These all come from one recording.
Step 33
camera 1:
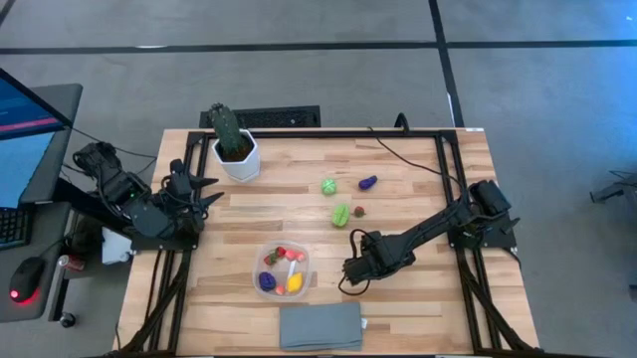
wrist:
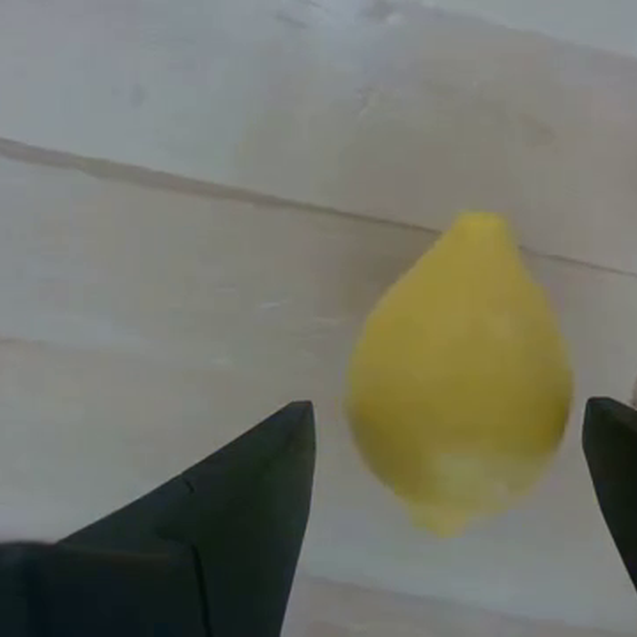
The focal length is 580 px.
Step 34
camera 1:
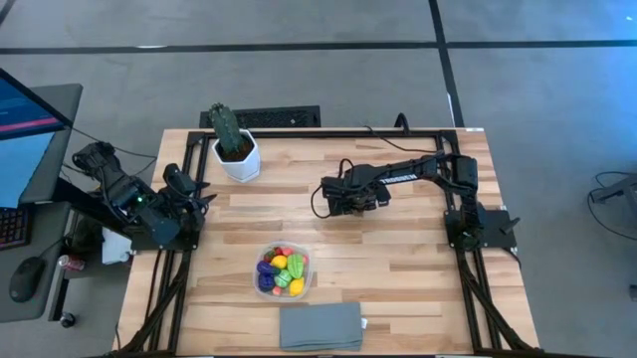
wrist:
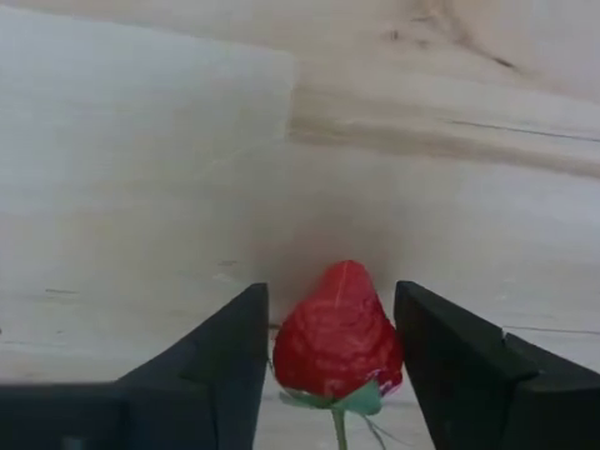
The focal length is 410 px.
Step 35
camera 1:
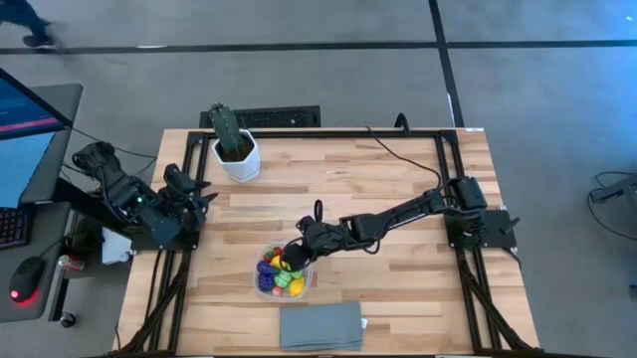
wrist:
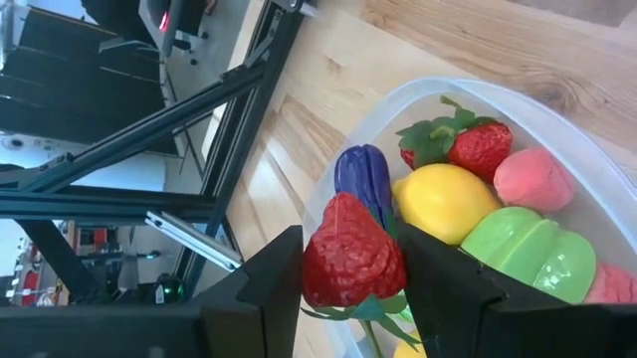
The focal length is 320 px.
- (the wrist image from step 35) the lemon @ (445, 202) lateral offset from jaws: 5.2 cm right.
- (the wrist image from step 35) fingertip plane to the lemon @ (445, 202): 5.2 cm.
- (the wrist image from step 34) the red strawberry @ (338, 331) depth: 9.2 cm.
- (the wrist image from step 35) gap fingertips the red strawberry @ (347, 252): 1.5 cm.
